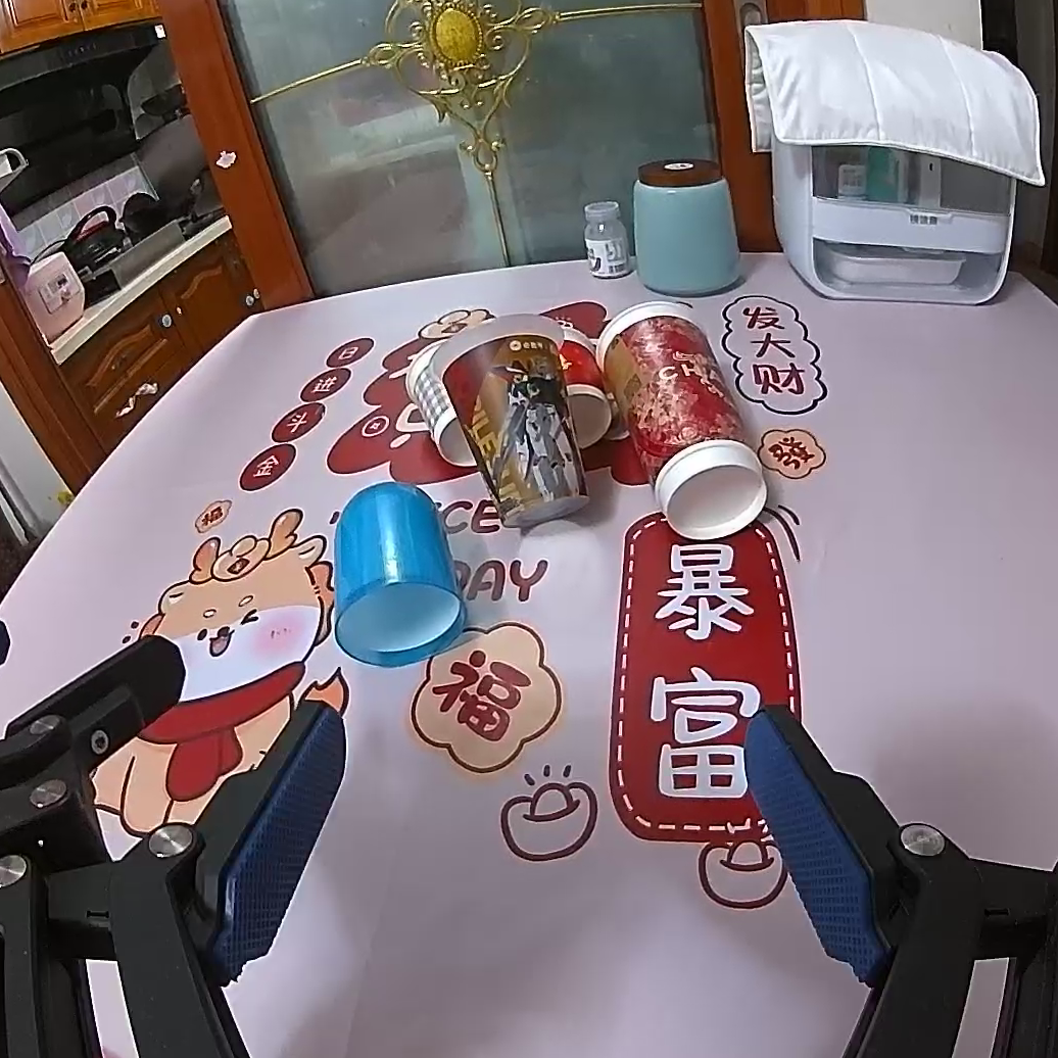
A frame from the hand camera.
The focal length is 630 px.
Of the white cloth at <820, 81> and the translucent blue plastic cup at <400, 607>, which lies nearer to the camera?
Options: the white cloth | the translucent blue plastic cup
the translucent blue plastic cup
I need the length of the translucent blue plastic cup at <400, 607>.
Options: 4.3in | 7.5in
4.3in
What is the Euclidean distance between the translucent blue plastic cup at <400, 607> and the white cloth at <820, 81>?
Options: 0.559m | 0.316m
0.559m
